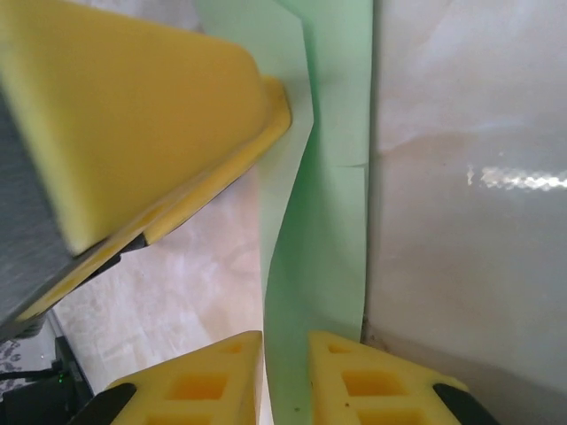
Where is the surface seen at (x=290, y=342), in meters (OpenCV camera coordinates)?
(0.002, 0.039, 0.108)

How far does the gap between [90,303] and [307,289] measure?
0.286m

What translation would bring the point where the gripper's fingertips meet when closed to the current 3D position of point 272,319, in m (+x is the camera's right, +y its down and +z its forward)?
(-0.004, -0.002, 0.019)

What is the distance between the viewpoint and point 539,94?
0.060 m

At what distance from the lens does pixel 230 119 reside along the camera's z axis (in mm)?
62

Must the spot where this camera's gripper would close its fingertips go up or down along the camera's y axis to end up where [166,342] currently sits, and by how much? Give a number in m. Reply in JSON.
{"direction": "down", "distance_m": 0.033}

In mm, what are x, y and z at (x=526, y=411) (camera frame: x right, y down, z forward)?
(45, 36, 64)

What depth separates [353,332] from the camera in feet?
0.299

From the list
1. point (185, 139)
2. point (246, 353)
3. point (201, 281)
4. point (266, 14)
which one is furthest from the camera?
point (201, 281)

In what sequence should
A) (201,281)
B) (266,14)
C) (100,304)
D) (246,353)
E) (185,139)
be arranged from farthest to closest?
1. (100,304)
2. (201,281)
3. (266,14)
4. (246,353)
5. (185,139)

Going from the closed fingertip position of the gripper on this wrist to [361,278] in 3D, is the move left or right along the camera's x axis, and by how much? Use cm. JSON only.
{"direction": "right", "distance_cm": 1.9}

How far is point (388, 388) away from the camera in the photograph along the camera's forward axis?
70mm

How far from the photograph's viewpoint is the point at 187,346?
0.169 meters

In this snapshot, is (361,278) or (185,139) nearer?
(185,139)

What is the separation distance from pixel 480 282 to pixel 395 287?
0.019 meters

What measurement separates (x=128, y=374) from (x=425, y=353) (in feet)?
0.767

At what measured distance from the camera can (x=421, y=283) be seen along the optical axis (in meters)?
0.078

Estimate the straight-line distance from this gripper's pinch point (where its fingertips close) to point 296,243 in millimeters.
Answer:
30

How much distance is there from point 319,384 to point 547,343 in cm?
4.1

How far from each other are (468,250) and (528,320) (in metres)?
0.016

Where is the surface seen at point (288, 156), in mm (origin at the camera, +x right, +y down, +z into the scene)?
(1, -18, 105)

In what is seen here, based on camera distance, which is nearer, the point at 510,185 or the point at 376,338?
the point at 510,185

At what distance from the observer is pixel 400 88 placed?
0.079 m

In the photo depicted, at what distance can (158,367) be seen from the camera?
2.78 inches

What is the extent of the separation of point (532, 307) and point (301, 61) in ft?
0.265

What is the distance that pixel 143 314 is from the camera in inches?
8.40
